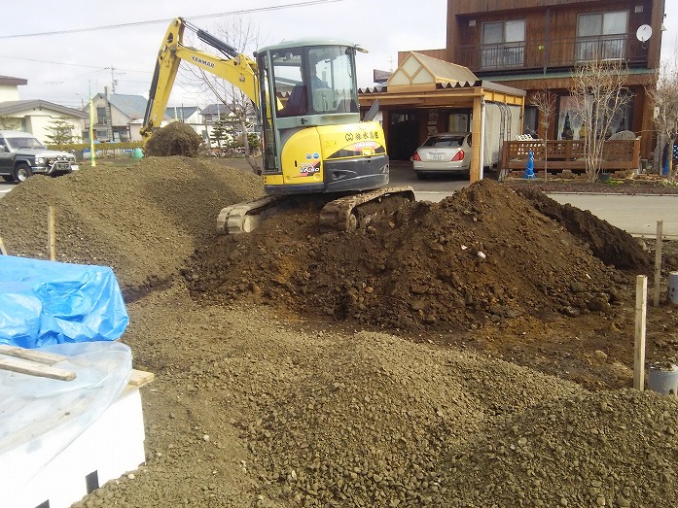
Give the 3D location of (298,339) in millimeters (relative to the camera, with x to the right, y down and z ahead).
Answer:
(-436, 917, 6495)

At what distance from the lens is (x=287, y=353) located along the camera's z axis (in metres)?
5.99

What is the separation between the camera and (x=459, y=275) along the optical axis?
7482 millimetres

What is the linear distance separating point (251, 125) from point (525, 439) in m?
22.6

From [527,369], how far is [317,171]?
490cm

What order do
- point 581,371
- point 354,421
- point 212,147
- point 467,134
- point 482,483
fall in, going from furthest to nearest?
1. point 212,147
2. point 467,134
3. point 581,371
4. point 354,421
5. point 482,483

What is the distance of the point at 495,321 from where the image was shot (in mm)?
6971

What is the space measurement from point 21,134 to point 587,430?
25.8m

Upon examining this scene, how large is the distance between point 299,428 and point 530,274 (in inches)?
173

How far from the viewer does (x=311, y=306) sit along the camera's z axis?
7.81 metres

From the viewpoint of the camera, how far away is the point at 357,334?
6117 mm

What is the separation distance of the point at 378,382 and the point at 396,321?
2416 millimetres

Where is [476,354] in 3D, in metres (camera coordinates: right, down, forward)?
(1.37, 1.00, 6.01)

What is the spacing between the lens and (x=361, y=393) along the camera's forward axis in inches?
179

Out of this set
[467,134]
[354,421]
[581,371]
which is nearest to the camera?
[354,421]

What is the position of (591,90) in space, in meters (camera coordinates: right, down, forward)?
(9.38, -6.05, 22.44)

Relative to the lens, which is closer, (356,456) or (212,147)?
(356,456)

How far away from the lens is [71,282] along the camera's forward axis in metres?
4.88

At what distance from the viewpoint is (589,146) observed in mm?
20799

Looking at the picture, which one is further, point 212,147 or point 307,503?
point 212,147

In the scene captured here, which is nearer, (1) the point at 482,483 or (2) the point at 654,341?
(1) the point at 482,483

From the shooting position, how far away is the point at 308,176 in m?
9.23

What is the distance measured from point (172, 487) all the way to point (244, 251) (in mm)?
5418
